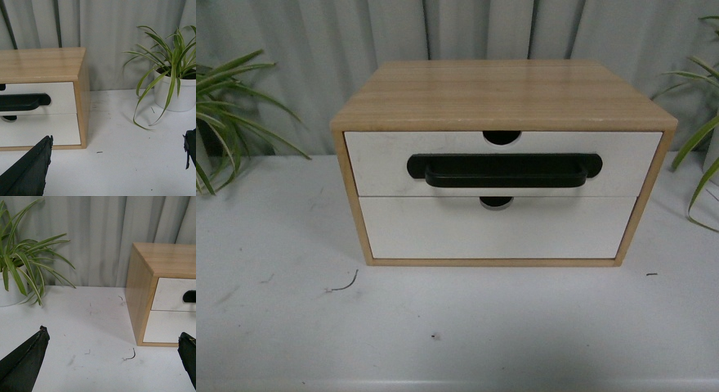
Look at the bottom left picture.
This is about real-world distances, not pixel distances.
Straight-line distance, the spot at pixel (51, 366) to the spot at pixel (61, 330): 0.121 metres.
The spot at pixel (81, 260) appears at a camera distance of 0.647 metres.
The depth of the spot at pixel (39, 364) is 0.089 metres.
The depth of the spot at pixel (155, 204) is 0.529 metres.
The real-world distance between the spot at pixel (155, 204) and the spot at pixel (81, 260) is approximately 0.321 metres.
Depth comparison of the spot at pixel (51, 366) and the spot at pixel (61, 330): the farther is the spot at pixel (61, 330).
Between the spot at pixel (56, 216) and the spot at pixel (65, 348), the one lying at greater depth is the spot at pixel (56, 216).
